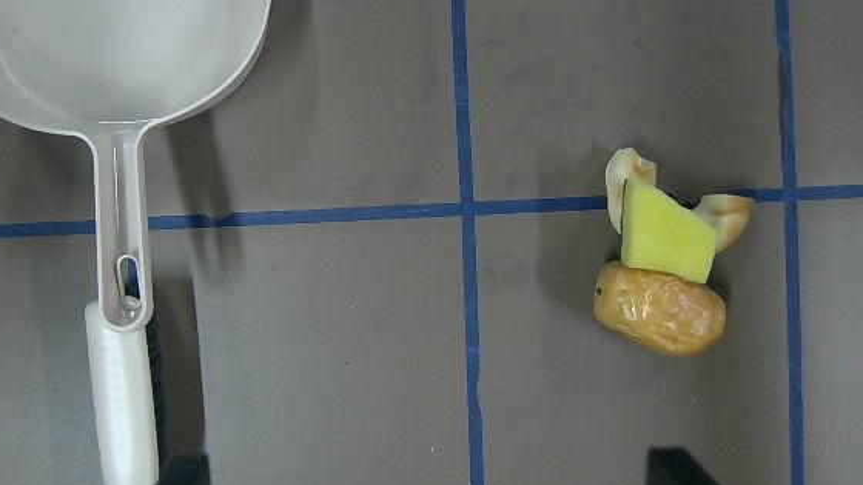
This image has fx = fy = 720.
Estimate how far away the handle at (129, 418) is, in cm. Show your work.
Actual size ≈ 3.9 cm
Edges: (95, 422), (154, 416)
Size in the image = √((154 − 95)² + (422 − 416)²) = 59 px
Depth = focal length × actual size / size in the image = 720 × 3.9 / 59 = 47.6 cm
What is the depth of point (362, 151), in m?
0.521
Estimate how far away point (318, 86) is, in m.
0.520
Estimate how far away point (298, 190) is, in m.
0.521
